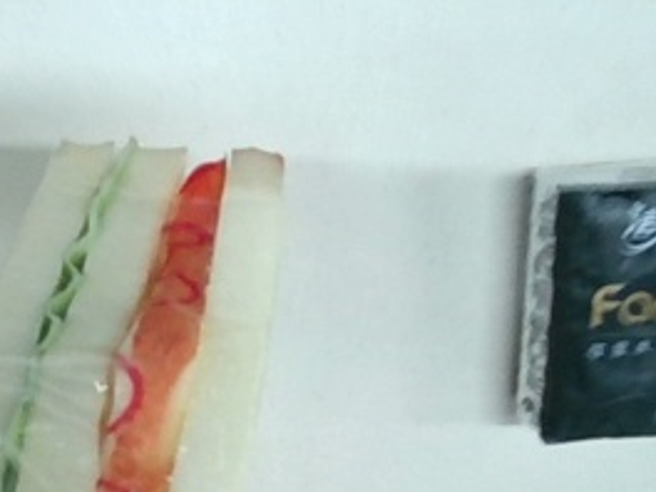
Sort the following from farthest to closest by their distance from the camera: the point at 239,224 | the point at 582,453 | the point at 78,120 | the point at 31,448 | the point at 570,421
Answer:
the point at 582,453 > the point at 570,421 > the point at 78,120 > the point at 239,224 > the point at 31,448

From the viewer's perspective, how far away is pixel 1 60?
247 mm

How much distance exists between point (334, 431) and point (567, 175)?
0.318 ft

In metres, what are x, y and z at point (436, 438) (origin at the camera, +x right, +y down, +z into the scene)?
(0.032, 0.059, 0.296)

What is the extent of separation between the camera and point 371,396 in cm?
28.9

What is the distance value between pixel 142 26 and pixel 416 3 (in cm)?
7.2

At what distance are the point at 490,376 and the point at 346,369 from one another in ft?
0.143

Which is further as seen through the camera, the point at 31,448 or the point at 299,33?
the point at 299,33

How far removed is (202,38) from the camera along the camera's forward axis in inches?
10.11

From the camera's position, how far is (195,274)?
157 millimetres

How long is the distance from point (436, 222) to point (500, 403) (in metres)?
0.061

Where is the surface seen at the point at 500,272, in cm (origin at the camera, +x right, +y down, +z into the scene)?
(4.9, 0.8, 28.9)

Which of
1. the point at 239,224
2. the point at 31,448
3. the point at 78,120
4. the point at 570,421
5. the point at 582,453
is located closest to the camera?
the point at 31,448

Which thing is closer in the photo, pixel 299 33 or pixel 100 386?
pixel 100 386

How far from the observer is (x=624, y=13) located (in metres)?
0.279

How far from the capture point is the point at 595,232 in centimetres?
26.4

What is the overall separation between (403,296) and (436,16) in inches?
3.02

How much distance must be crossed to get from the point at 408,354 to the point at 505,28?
0.093 metres

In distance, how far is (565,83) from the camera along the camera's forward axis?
280 mm

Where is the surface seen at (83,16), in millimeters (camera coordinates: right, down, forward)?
(-63, -59, 249)

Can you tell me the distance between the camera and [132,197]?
170 mm

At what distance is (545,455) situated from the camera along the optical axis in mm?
304
